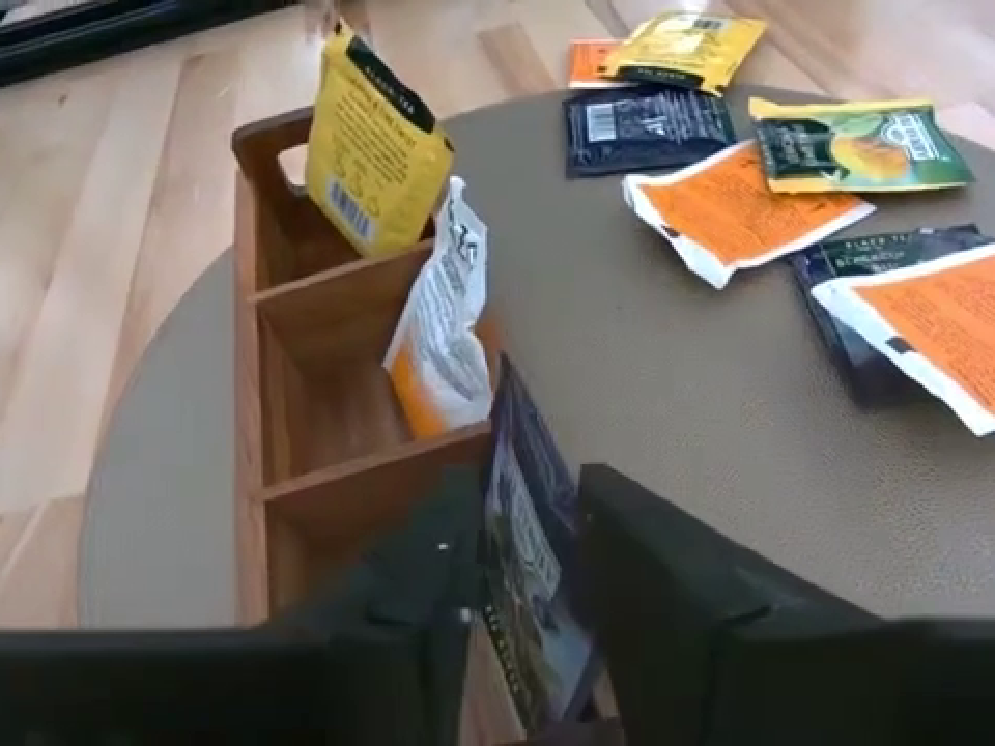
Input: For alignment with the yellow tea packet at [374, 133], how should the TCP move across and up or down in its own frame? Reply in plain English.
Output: The move is 4.3 cm left and 5.3 cm up.
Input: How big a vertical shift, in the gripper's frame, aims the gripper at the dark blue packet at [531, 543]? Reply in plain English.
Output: Just 1.4 cm down.
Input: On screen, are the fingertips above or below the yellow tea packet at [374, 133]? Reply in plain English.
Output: The fingertips appear below the yellow tea packet at [374, 133] in the picture.
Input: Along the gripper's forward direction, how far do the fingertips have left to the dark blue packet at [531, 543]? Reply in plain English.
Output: 0.6 cm forward.
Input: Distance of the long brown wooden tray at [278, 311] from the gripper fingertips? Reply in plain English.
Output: Something like 13.9 cm.
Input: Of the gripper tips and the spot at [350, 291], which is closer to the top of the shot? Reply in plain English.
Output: The spot at [350, 291] is nearer the top of the shot than the gripper tips.
